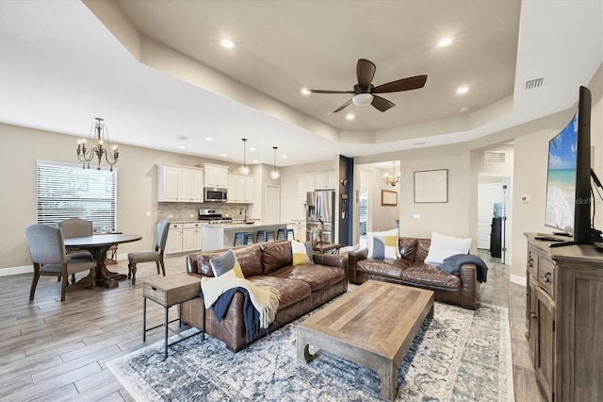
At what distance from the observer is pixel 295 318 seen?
9.75 feet

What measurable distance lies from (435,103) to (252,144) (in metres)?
3.94

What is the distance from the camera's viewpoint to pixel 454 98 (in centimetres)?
416

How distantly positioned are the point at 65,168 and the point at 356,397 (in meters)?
6.97

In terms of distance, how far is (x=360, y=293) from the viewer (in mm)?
2832

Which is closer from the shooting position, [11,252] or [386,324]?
[386,324]

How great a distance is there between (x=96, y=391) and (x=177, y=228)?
5459 mm

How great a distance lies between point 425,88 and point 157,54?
3.55 meters

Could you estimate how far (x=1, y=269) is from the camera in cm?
473

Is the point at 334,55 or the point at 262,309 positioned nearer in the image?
the point at 262,309

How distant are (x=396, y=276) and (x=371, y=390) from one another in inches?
86.2

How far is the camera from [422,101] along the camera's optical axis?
14.0 feet

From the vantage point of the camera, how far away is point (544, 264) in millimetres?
1742

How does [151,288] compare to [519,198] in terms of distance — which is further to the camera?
[519,198]

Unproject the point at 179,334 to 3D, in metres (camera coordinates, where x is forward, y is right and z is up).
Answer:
(2.53, -1.20, -1.32)

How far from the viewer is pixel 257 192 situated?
30.1ft

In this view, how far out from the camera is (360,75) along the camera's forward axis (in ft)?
8.73

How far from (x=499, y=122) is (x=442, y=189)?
189 centimetres

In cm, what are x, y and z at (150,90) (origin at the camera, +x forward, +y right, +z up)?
(329, -195, 142)

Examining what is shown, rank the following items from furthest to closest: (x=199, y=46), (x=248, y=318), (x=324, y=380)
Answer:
(x=199, y=46) > (x=248, y=318) > (x=324, y=380)

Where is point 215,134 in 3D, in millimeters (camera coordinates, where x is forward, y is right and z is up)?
(5254, -1770, 1364)

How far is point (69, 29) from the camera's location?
218 centimetres

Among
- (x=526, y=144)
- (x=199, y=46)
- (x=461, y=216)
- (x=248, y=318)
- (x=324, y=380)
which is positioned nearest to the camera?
(x=324, y=380)
